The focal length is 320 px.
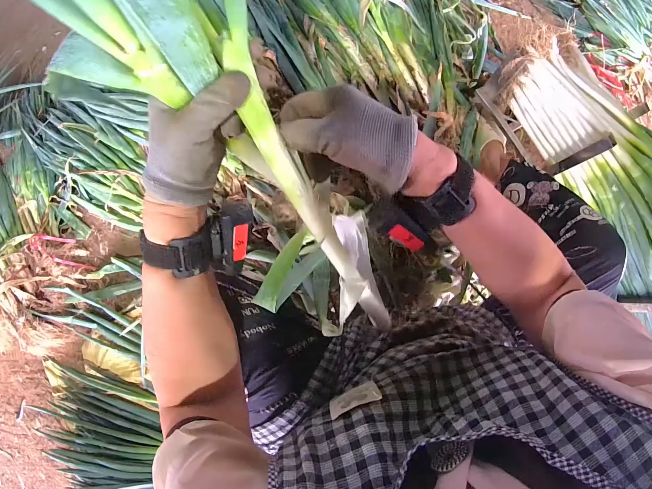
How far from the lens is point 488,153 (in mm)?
726

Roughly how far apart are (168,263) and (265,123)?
13.8cm

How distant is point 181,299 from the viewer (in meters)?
0.256

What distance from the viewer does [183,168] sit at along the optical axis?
21.4 centimetres

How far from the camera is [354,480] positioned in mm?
172

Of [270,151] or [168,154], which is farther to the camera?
[270,151]

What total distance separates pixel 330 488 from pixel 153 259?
228 mm

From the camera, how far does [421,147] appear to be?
9.22 inches

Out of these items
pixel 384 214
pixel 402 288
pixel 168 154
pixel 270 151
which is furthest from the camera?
pixel 402 288

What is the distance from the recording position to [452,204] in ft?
0.825

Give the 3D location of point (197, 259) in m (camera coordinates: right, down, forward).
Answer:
(-0.109, 0.012, 0.257)

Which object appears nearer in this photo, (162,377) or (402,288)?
(162,377)

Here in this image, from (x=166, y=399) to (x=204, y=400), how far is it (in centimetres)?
3.9

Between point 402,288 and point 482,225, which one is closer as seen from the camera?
point 482,225

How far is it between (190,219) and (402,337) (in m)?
0.312

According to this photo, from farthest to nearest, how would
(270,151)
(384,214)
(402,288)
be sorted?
(402,288) > (384,214) > (270,151)

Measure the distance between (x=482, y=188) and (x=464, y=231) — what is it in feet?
0.149

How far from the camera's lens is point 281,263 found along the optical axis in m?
0.369

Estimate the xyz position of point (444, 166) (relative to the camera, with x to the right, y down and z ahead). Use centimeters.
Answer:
(9.3, -6.1, 23.6)

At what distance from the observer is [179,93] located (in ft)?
0.629

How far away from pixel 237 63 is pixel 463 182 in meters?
0.198

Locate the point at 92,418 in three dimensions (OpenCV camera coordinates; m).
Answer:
(-0.731, 0.537, 0.692)

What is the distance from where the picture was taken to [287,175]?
25.9cm
